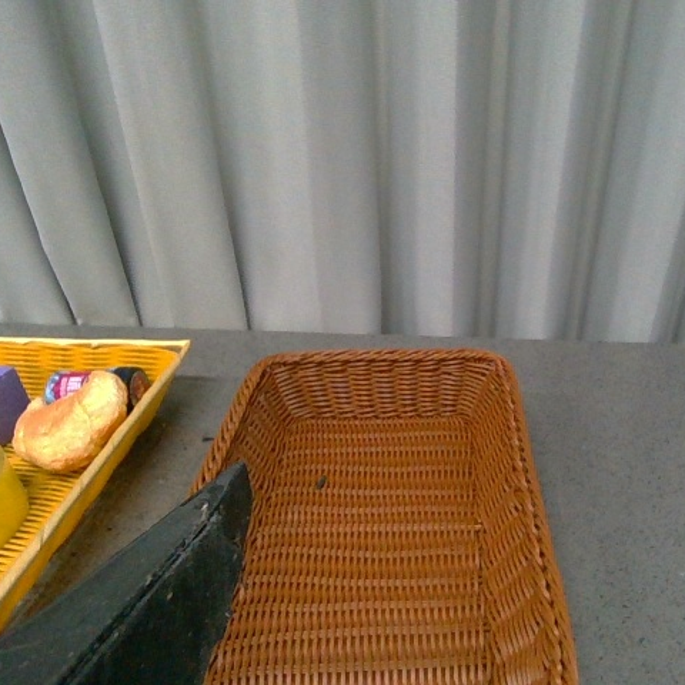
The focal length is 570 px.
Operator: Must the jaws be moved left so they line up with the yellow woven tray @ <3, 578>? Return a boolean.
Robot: True
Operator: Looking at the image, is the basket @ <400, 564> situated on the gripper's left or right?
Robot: Left.
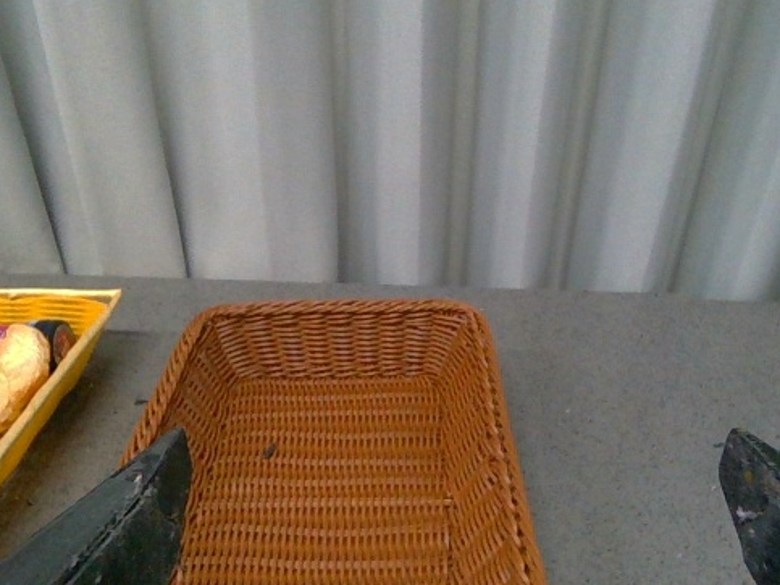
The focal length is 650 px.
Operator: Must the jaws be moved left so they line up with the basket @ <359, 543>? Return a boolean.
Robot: True
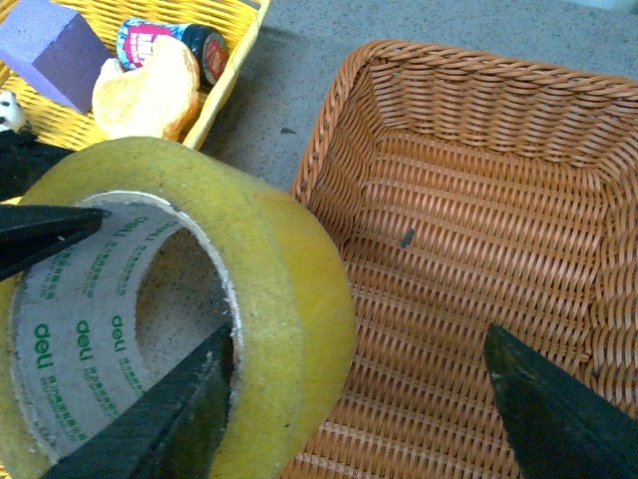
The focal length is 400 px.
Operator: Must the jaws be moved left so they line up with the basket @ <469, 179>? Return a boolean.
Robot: False
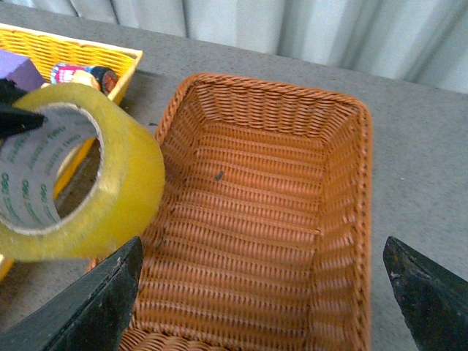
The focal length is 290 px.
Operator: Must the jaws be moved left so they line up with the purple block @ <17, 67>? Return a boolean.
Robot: True
